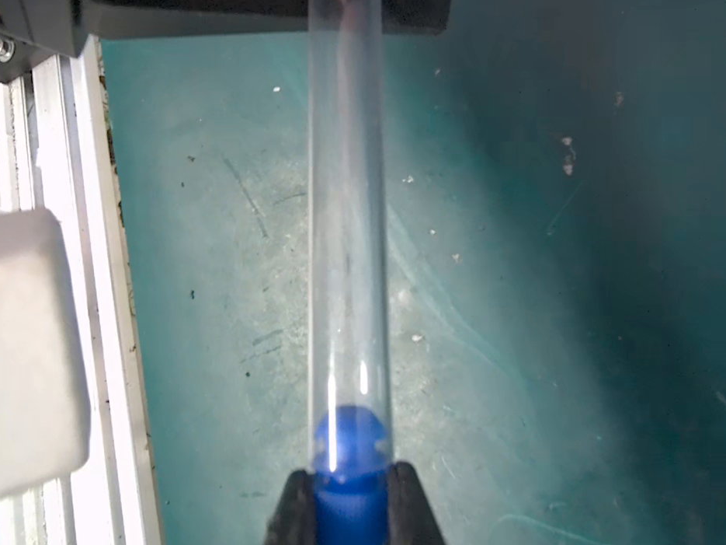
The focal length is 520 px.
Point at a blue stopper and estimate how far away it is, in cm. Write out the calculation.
Pixel: (351, 476)
Edges: (314, 487), (385, 487)
Size in pixels = 385 - 314 = 71 px
True size ~ 1.2 cm
Distance from the camera = focal length * true size / size in pixels = 520 * 1.2 / 71 = 8.8 cm
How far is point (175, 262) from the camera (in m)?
0.245
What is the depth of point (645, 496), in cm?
15.8
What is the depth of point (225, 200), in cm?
23.9
